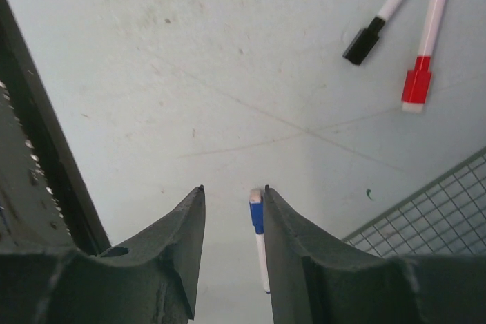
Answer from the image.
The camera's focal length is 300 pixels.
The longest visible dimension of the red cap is 33 mm.
